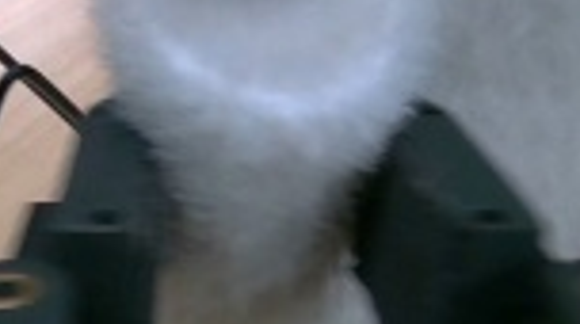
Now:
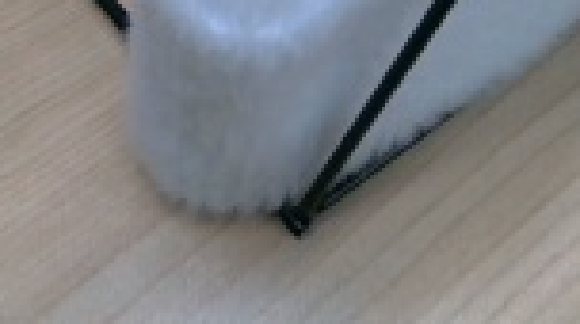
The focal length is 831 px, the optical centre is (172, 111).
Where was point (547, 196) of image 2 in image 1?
out of view
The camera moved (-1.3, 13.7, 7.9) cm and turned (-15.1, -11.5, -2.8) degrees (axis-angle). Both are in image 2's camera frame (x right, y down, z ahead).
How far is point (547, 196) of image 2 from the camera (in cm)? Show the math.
Same point in image 1: out of view, so can't triangulate
Depth ≈ 18.7 cm
